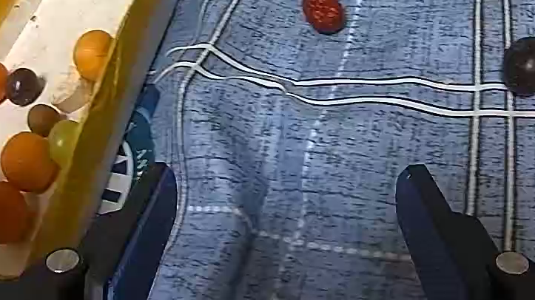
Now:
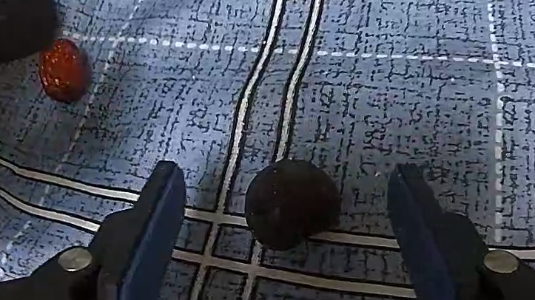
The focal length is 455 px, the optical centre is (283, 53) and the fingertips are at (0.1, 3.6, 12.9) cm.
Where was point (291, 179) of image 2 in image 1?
[534, 45]
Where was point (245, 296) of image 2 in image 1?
[509, 130]
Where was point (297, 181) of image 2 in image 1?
out of view
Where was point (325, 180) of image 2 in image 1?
out of view
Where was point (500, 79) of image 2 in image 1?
out of view
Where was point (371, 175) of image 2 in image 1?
out of view
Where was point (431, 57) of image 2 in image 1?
out of view
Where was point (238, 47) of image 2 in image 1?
out of view
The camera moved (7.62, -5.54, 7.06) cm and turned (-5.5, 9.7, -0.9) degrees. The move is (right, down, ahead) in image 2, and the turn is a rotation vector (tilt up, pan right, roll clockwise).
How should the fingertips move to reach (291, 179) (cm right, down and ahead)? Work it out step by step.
Same point in image 1: (534, 45)
Lens distortion: noticeable, but triangulation still works here
Corrected for the turn = (534, 45) rotated by (5.5, -9.7, 0.9) degrees = (443, 6)
Disparity in y = 6 - 179 = -173 px
Pixels from centre = 6 - 53 = -47 px
Depth = (focal length * move down - pixels from centre * move ahead) / disparity = (455 * (-5.54) - (-47) * 7.06) / (-173) = (-2520.7 - (-331.82)) / (-173) = -2188.88 / (-173) = 12.7 cm
Right of the camera = (x - centre x) * depth / focal length = (291 - 283) * 12.7 / 455 = 0.2 cm
Down from the camera = (y - centre y) * depth / focal length = (179 - 53) * 12.7 / 455 = 3.5 cm
From the fingertips = (right, down, depth) - fingertips = (0.2, 3.5, 12.7) - (0.1, 3.6, 12.9) = (0.1, -0.1, -0.2) cm
If I closed now, would that point be between the fingertips? yes
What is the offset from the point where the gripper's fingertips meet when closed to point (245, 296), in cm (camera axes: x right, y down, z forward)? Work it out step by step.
Same point in image 1: (509, 130)
Lens distortion: too large to triangulate
Depth by eye: about 11.9 cm
Right of the camera: about -1.1 cm
Down from the camera: about 7.1 cm
From the fingertips = (right, down, depth) - fingertips = (-1.1, 7.1, 11.9) - (0.1, 3.6, 12.9) = (-1.2, 3.5, -1.0) cm
If I closed now, would that point be between the fingertips? no
